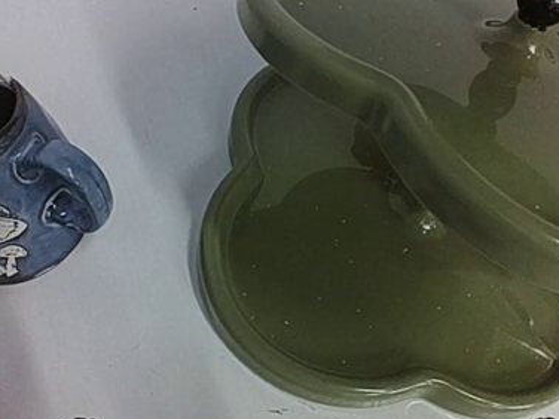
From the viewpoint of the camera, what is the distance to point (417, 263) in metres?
0.285

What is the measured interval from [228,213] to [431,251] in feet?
0.399

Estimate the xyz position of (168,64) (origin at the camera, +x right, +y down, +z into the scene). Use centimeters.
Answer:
(-8.1, -10.4, 35.3)

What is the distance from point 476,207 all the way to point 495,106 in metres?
0.065

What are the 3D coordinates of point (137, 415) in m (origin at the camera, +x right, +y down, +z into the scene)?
(-0.068, 0.097, 0.221)

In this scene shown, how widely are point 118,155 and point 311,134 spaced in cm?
12.4

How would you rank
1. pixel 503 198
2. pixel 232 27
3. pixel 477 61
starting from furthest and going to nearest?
pixel 232 27 > pixel 477 61 > pixel 503 198

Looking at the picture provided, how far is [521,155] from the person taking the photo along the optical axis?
0.159 m

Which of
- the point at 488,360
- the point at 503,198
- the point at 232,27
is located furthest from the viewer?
the point at 232,27

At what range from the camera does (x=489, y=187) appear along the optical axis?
130 mm

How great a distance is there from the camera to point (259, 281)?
0.864 ft

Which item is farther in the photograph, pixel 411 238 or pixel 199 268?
pixel 411 238

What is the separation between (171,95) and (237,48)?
0.072 m

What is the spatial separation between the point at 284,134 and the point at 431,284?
13.2cm

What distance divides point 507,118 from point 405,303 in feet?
0.429

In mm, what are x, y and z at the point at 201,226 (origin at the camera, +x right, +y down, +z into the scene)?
(-41, 9, 267)

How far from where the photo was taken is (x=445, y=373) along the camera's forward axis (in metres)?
0.245

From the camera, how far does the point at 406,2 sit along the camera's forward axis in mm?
211

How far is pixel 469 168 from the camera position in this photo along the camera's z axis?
13.3 centimetres

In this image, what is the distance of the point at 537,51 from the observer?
19.5 cm

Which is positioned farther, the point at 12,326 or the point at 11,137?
the point at 12,326

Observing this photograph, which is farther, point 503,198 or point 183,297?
point 183,297

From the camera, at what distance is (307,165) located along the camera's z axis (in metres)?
0.313
